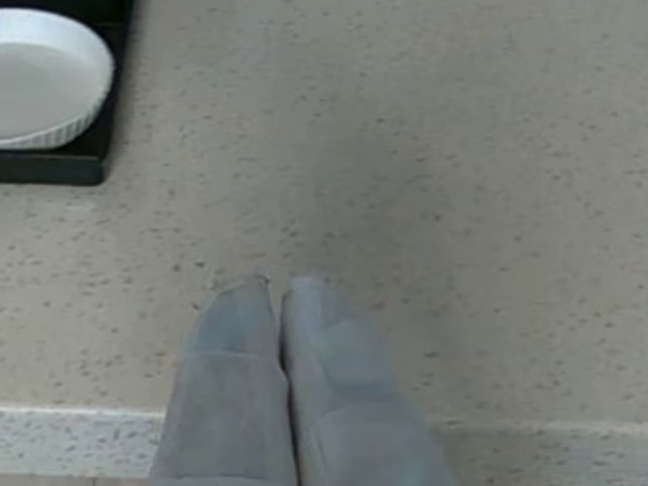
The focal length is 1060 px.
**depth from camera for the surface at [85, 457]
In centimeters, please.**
36.1 cm

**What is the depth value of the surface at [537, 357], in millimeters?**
388 mm

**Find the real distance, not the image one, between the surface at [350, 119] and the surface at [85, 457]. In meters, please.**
0.203 m

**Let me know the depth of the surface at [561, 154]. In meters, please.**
0.477 m

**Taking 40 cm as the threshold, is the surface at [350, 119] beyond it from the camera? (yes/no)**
yes

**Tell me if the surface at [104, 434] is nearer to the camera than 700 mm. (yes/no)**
yes

